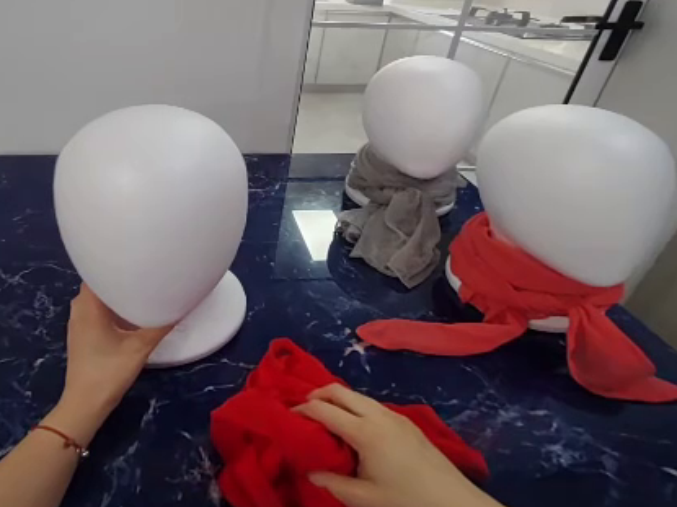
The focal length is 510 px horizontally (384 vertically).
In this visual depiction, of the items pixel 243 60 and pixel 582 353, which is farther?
pixel 243 60

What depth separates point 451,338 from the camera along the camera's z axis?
0.568 metres

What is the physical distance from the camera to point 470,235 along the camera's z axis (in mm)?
632

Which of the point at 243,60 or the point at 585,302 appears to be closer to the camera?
the point at 585,302

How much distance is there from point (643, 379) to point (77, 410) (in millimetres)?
478

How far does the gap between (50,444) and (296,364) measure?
0.196 metres

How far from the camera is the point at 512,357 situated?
593 mm

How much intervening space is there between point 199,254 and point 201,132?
0.126 meters

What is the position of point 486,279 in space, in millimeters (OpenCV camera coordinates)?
(149, 27, 607)

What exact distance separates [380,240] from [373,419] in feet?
0.996

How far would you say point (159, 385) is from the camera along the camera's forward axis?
490 millimetres

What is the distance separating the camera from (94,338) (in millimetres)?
432

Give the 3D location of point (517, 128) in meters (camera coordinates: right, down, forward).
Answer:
(0.176, -0.162, 0.513)

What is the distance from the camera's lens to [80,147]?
351mm

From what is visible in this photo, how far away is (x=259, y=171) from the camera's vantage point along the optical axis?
32.24 inches

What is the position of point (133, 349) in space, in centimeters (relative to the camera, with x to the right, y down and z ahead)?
(-16.5, 9.9, 43.3)

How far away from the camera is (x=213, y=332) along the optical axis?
0.514 m

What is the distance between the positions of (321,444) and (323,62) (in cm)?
310.5

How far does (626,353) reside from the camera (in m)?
0.558

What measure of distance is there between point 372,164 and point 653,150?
13.11 inches
